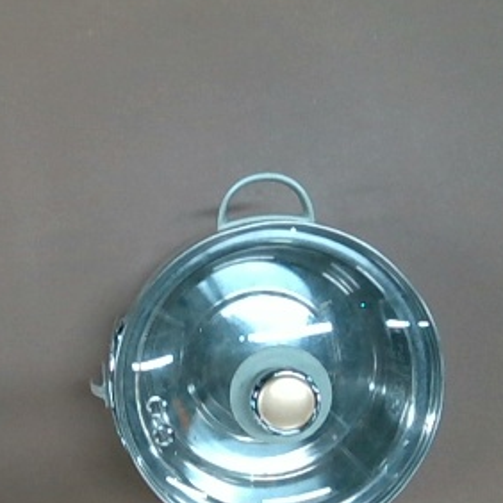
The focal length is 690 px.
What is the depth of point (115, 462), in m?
0.653
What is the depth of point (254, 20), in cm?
60.2
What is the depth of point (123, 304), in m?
0.636
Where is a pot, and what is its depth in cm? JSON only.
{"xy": [272, 387], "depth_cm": 45.5}
